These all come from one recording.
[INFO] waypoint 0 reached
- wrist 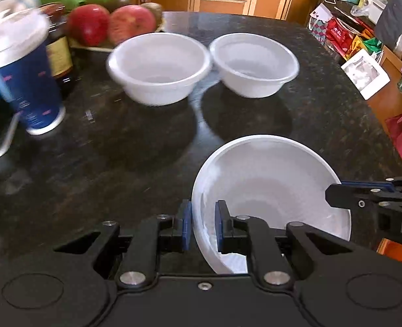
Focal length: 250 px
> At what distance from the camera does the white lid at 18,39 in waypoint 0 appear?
0.167 m
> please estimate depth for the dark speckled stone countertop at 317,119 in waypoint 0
0.340 m
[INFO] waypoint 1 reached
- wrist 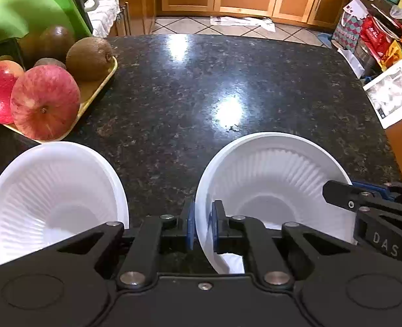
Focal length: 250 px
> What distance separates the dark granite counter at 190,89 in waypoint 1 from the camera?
0.289 m
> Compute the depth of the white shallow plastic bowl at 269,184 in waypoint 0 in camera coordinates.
0.205 m
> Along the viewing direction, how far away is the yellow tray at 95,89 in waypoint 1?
0.272 m
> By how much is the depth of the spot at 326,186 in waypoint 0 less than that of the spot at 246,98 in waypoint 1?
0.102 m
